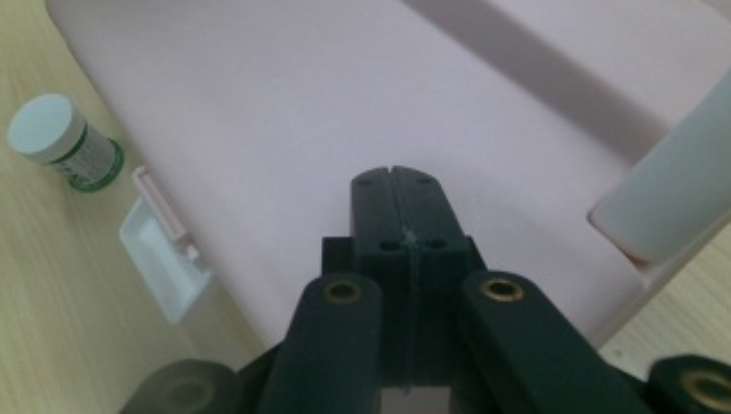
How far off is the pink lid at pixel 320,56 from whoever took this picture? No need to be exact.
Around 0.13 metres

How far is the surface at 426,33 from where the picture was taken? No need to be exact.
Around 0.13 metres

Depth of the surface at 86,240 from the viewer? No need to be exact.
Around 0.30 metres

Guess how far the surface at 591,150 is from the lens. No need to be exact.
Around 0.10 metres

Is the separation between the surface at 421,196 and the camera under 0.05 metres? Answer yes or no.
No

Not the pixel distance, the real one: how far is the surface at 426,33 from the surface at 14,56? No need to be exact.
Around 0.39 metres

Distance, the surface at 375,208 to the pink lid at pixel 320,56? No need to be exact.
Around 0.06 metres

